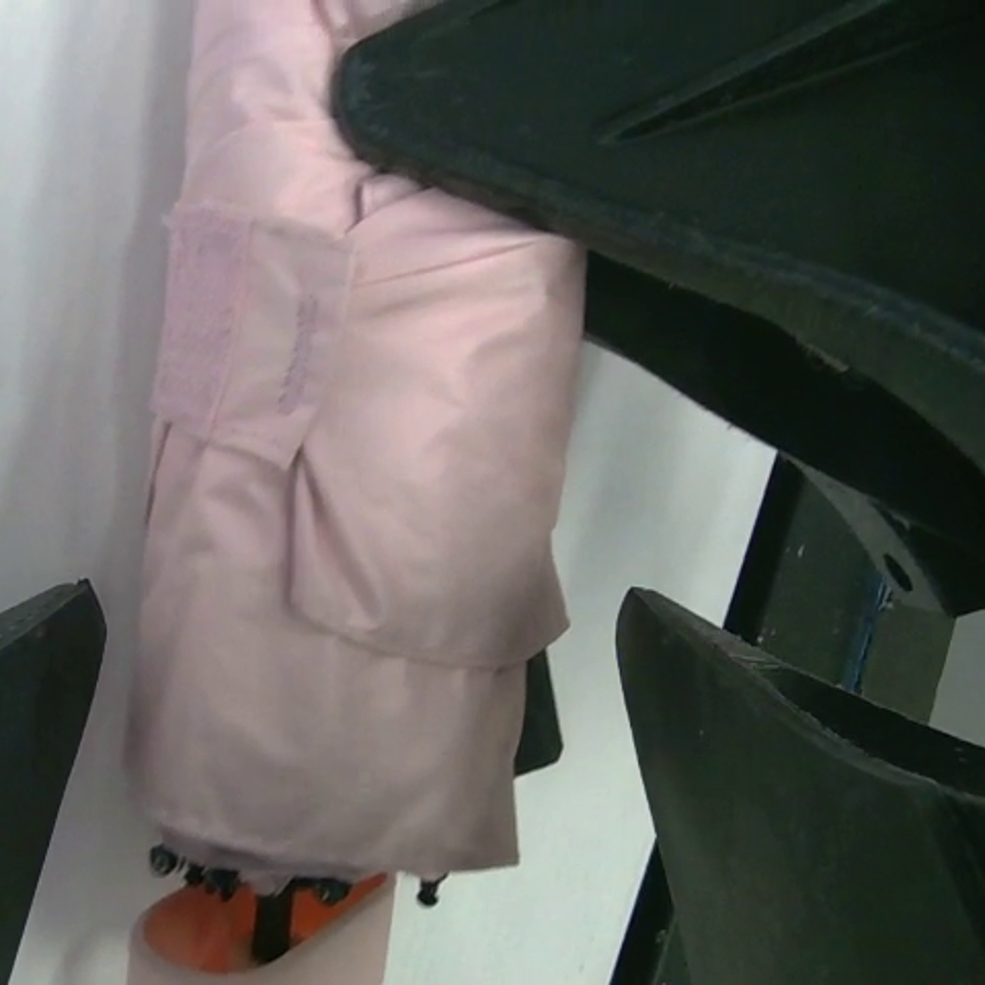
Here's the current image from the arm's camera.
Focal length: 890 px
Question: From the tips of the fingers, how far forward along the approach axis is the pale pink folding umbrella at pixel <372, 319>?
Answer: 10 millimeters

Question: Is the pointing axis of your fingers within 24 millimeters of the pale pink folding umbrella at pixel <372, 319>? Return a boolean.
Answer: false

